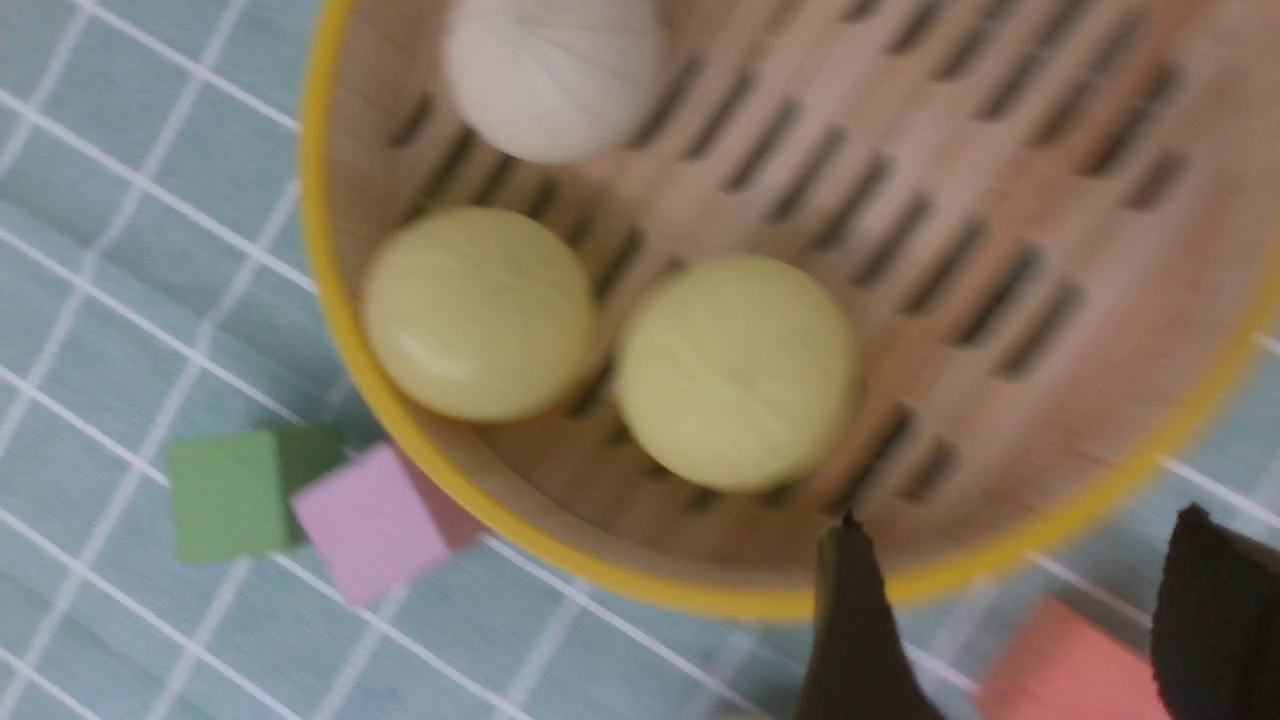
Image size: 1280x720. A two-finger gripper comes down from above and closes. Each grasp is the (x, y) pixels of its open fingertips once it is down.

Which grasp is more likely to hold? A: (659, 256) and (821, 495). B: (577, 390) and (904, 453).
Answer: A

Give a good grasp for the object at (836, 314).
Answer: [[722, 218], [766, 520]]

